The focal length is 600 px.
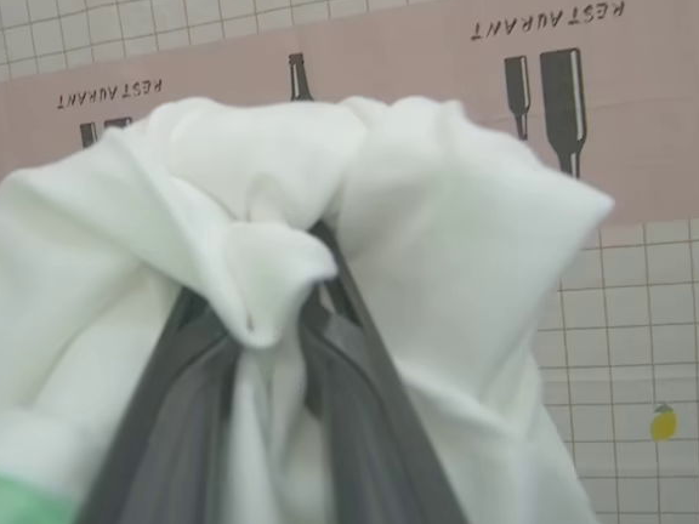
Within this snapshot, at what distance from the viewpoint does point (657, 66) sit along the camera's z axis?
2.421 ft

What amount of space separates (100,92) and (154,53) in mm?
106

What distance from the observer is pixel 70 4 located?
2.590 ft

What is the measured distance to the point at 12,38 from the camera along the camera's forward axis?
812 mm

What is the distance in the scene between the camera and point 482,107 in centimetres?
76.6

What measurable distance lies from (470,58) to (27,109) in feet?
2.146

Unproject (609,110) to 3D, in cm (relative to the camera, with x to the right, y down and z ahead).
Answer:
(30.9, -18.4, 75.3)

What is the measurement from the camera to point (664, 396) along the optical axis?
823mm

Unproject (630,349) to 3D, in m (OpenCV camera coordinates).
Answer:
(0.343, 0.105, 0.814)

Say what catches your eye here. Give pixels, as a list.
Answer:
- shirt (52, 317)

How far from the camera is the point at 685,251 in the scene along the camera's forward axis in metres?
0.780

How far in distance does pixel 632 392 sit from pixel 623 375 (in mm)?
25

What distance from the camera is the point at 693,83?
0.738 m

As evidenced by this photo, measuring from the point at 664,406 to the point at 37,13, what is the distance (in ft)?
3.336

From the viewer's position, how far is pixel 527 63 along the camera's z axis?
750 millimetres
